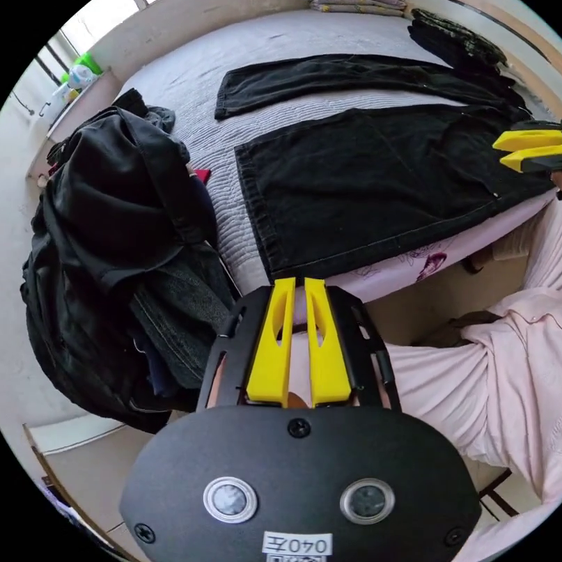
Does the point at (220, 237) or the point at (146, 256) sit farther from the camera? The point at (220, 237) lies farther out.
Give the 3D distance separating the point at (220, 237) and the point at (146, 256). Measure in millimetres. I'd say 150mm.
Quick check: how far is the point at (191, 293) from the point at (281, 126)? Measure in millimetres. approx 406mm
